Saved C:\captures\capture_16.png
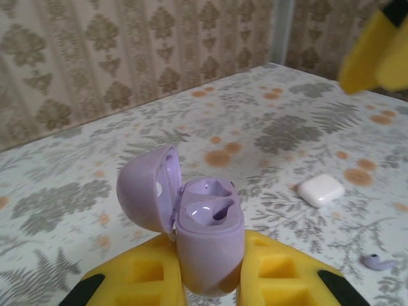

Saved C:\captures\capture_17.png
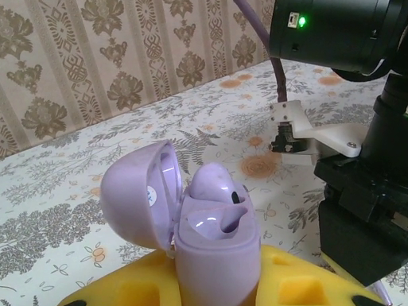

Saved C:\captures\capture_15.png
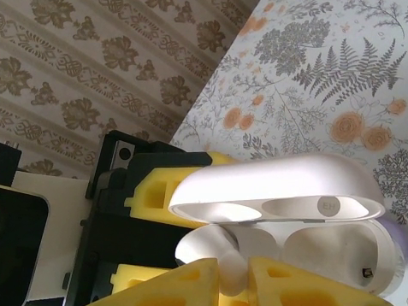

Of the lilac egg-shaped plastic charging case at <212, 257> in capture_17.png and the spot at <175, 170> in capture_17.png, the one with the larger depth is the spot at <175, 170> in capture_17.png.
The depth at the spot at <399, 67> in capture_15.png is 351 millimeters.
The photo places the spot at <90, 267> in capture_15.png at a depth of 140 millimeters.
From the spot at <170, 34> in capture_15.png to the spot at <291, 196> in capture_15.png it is 661 millimeters.
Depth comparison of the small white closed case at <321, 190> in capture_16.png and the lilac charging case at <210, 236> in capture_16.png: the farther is the small white closed case.
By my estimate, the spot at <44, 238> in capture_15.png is 143 millimeters from the camera.
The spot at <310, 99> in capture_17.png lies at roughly 501 millimeters from the camera.
